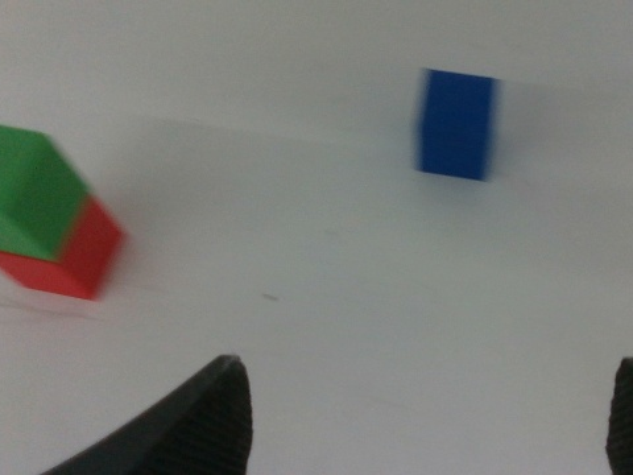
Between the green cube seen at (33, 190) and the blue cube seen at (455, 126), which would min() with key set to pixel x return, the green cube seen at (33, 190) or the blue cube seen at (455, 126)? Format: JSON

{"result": "the green cube"}

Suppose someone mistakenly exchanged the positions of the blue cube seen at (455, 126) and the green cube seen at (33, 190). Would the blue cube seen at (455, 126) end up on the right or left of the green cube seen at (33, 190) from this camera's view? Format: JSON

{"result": "left"}

